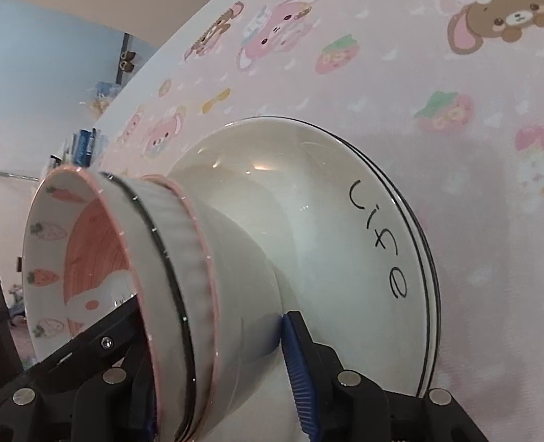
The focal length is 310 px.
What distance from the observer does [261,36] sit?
0.231 m

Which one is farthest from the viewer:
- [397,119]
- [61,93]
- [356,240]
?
[61,93]

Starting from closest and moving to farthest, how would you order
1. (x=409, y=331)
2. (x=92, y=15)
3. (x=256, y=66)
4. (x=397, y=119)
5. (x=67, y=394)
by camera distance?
(x=67, y=394) → (x=409, y=331) → (x=397, y=119) → (x=256, y=66) → (x=92, y=15)

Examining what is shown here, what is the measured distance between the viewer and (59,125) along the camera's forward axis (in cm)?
214.9

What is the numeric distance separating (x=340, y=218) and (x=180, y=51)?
0.322 m

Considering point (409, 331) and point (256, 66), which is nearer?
point (409, 331)

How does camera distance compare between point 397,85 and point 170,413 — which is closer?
point 170,413

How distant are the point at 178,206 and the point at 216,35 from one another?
27.0 centimetres

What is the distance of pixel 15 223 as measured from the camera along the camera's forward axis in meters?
1.724

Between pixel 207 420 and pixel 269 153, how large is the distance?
11.3 cm

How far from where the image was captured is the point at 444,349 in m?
0.115

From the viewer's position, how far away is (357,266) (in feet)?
0.408

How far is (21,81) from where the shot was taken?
6.254ft

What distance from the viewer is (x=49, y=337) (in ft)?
0.431

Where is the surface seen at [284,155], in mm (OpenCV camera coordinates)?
(6, -29, 138)

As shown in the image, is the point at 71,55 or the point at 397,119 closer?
the point at 397,119

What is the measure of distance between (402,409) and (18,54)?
11.119ft

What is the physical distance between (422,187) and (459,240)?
31mm

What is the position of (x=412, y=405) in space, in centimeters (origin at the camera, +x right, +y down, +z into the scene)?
(4.0, 4.9, 6.9)

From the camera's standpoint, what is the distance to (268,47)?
0.223m

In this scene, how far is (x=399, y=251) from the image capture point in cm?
9.9

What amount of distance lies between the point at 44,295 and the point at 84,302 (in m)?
0.024

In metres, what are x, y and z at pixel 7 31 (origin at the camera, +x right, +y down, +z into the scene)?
(-2.459, -1.940, 1.778)
